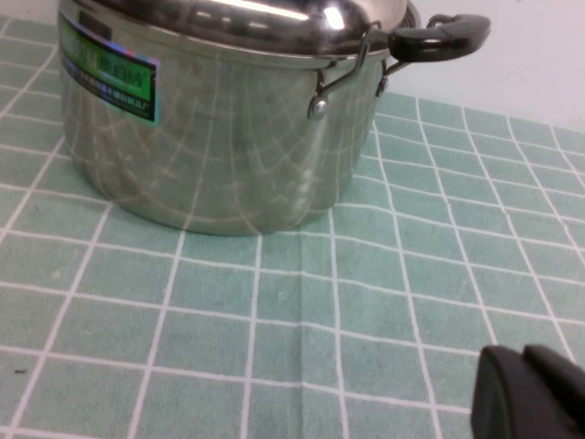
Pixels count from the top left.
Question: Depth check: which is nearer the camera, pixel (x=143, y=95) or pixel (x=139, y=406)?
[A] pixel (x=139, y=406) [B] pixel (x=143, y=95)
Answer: A

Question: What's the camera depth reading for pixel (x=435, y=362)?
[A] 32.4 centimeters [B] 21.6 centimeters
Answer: A

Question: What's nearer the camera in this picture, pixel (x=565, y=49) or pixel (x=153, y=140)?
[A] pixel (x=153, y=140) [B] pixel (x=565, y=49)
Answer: A

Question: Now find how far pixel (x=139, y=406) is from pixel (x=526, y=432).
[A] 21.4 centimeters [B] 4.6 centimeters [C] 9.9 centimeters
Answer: A

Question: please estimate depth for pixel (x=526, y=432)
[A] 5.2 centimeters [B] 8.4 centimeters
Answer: B

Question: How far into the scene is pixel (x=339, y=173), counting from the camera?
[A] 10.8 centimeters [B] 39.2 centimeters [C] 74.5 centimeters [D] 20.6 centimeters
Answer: B

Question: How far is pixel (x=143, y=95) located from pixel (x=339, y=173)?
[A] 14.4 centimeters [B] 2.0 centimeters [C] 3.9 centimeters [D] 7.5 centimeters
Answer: A

